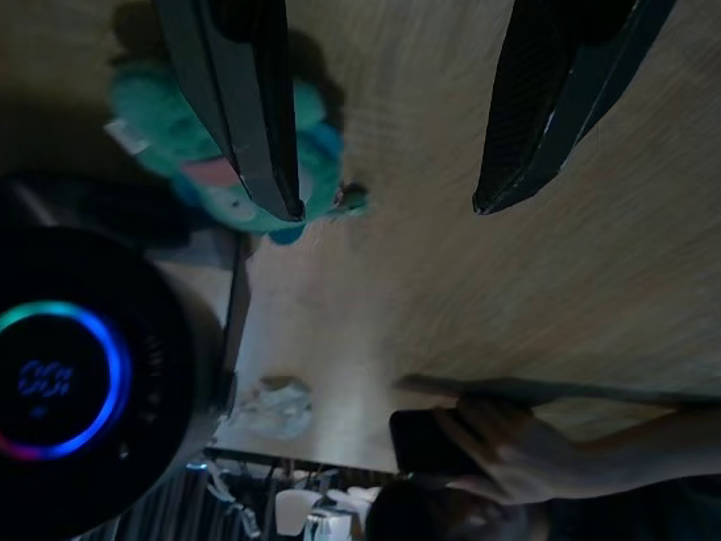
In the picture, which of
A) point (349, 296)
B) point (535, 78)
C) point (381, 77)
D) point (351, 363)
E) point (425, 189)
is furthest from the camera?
point (351, 363)

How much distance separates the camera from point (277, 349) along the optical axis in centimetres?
51.9

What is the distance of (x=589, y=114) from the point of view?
0.08 meters

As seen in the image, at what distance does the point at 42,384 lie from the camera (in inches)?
9.58

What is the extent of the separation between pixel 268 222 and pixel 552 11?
0.618ft

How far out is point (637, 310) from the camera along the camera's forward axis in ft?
1.26

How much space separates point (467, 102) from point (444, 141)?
26 millimetres

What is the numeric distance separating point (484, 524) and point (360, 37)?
2.289ft

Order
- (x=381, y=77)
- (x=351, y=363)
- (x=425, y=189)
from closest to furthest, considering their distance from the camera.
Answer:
(x=381, y=77) < (x=425, y=189) < (x=351, y=363)

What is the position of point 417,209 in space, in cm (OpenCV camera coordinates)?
(3.1, -3.4, 29.9)

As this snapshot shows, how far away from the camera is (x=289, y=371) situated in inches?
22.97

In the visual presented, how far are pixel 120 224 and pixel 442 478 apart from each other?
0.40 m

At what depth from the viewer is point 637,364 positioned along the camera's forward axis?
478 millimetres

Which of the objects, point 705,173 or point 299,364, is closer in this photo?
point 705,173

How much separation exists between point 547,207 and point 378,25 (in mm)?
142

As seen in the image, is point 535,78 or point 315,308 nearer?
point 535,78

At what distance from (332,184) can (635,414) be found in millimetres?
539

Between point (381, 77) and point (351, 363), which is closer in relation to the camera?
point (381, 77)

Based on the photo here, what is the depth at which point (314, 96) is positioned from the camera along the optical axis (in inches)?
8.22

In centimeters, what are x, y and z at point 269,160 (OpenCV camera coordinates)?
(-1.5, -1.8, 8.6)

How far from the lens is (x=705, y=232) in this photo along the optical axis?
29.6cm

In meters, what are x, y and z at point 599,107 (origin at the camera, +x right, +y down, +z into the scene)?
(0.034, -0.023, 0.076)

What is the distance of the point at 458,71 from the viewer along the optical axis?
0.709ft
